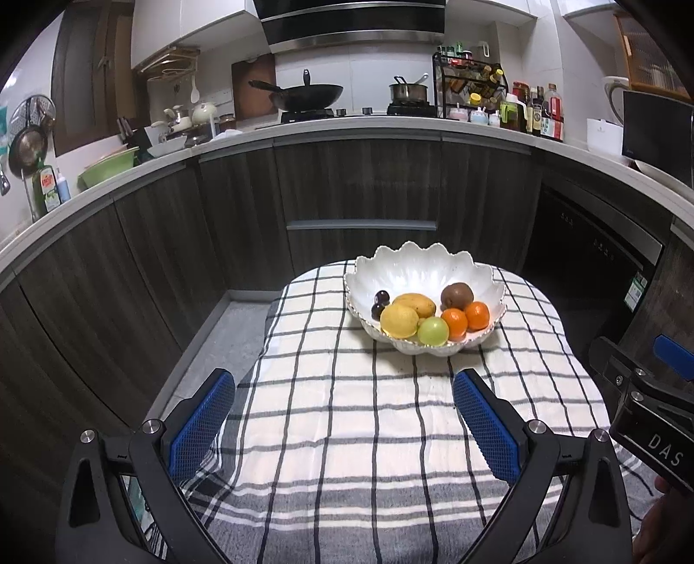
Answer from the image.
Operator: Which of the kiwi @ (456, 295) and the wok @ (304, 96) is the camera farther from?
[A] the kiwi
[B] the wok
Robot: B
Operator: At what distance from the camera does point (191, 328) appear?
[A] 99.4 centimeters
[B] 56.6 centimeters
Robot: A
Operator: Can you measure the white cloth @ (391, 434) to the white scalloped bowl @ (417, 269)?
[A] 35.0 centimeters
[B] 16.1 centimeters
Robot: A
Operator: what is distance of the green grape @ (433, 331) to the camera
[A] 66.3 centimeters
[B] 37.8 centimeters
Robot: B
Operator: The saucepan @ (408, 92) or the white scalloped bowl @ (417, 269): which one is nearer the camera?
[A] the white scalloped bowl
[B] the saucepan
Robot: A
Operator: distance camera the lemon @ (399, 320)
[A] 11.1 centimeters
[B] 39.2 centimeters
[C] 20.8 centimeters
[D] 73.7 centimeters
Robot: B
